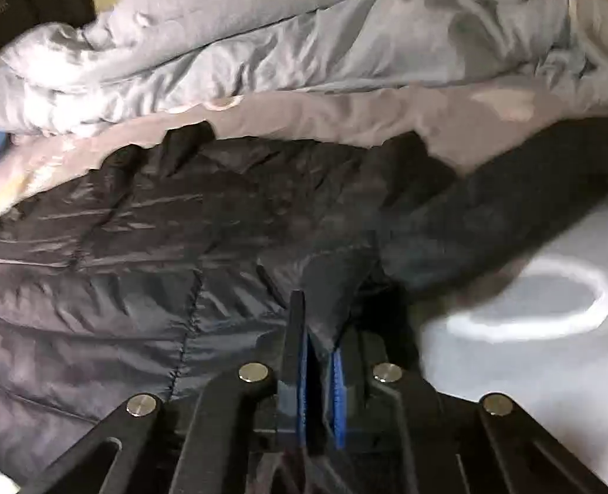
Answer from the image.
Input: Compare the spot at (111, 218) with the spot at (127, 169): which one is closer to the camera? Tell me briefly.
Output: The spot at (111, 218) is closest.
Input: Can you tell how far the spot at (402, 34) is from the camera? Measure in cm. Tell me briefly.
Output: 48.3cm.
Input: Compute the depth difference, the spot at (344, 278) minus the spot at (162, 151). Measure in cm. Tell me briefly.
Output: Around -27.4cm, I think.
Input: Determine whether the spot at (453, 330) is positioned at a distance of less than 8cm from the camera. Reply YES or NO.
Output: NO.
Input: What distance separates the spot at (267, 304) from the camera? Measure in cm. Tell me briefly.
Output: It's roughly 22.5cm from the lens.
